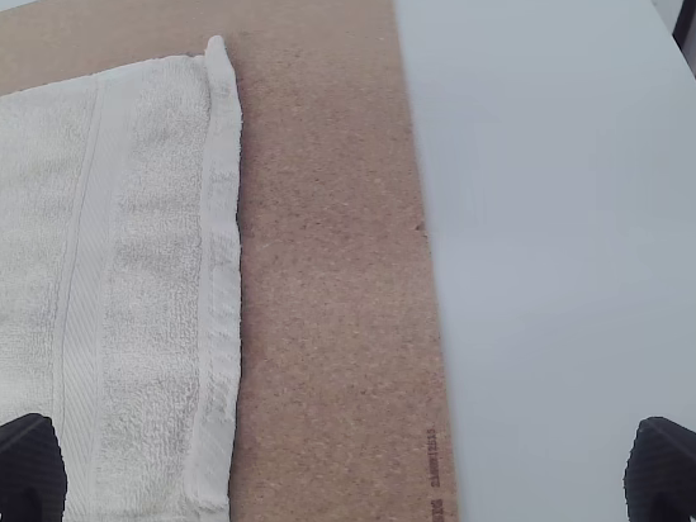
Give me the range from the camera to the spot at [460, 395]. Use cm. Number only.
Answer: 27.5
So how far away from us is the spot at [429, 172] in this picture in cm? Number only.
Answer: 33.0
The spot at [270, 84] and the spot at [200, 426]: which one is nearer to the camera?
Answer: spot at [200, 426]
The spot at [615, 22]: less than 30 centimetres from camera? Yes or no?
Answer: No.
Give me the direct distance from the spot at [383, 124] to the spot at [460, 395]. Use cm. Number only.
Answer: 14.5
Say how far the spot at [615, 22] is from the spot at [429, 172]. Use cm. Number only.
Answer: 17.5
Depth estimate for the spot at [275, 373], please. Use cm. Number only.
Answer: 28.4
Say the depth of the spot at [383, 124]. Use cm. Number only.
Answer: 34.7
